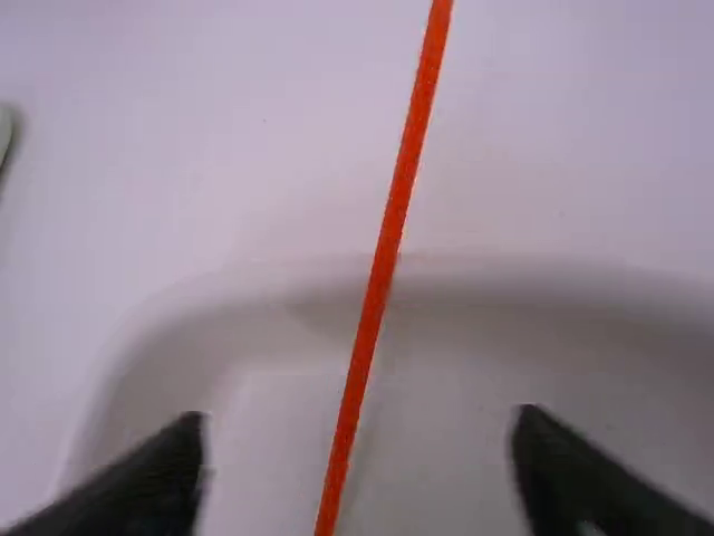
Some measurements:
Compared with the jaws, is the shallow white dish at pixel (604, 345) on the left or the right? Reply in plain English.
right
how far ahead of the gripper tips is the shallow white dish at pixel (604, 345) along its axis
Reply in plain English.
About 37 millimetres along the axis.
